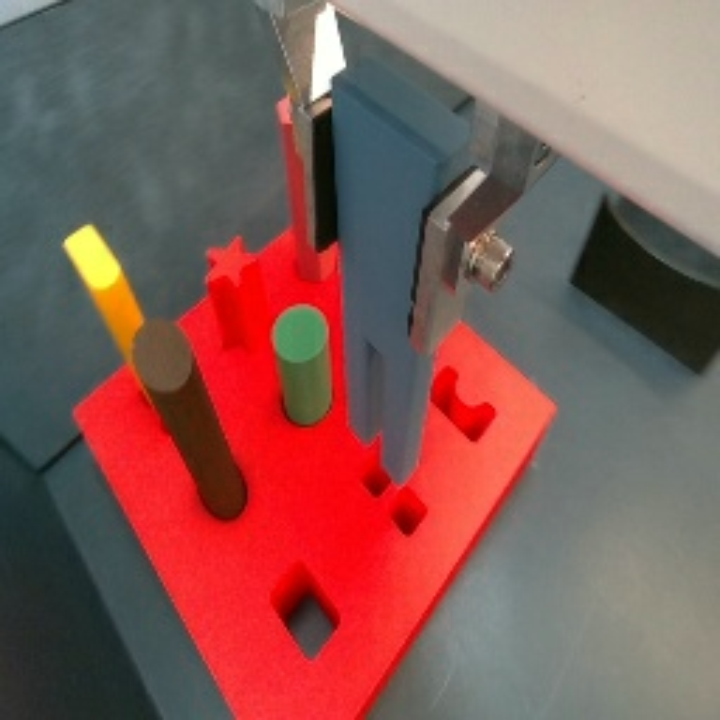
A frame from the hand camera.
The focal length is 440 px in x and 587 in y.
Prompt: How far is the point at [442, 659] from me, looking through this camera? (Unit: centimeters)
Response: 26.7

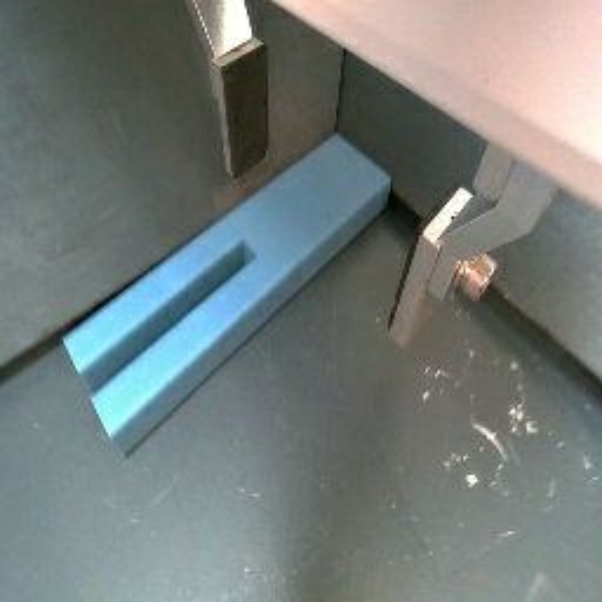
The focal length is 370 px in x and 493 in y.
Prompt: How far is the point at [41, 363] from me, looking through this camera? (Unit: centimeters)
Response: 15.0

